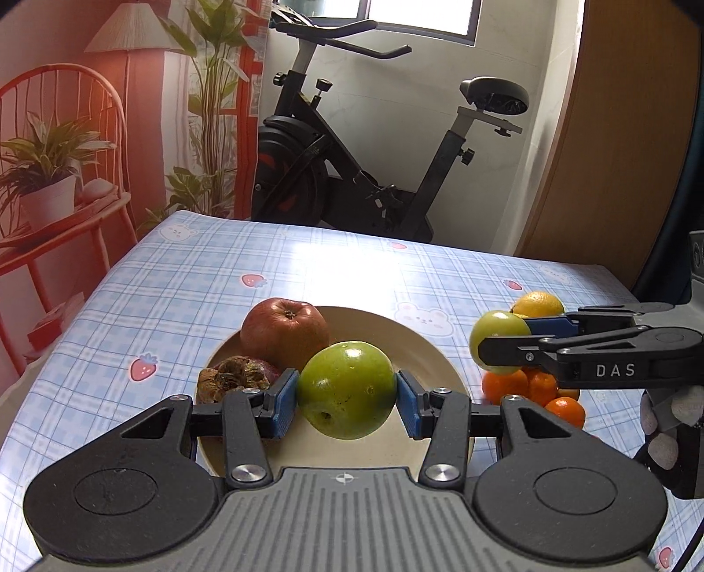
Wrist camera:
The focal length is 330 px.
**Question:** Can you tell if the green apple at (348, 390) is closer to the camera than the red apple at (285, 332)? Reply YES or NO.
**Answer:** YES

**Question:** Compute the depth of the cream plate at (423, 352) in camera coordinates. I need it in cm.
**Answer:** around 26.7 centimetres

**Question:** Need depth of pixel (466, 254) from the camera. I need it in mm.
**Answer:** around 494 millimetres

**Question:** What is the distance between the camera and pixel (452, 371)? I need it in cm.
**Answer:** around 24.6 centimetres

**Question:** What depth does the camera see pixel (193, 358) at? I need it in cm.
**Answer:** around 25.5 centimetres

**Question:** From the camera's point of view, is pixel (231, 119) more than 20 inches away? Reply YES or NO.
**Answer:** YES

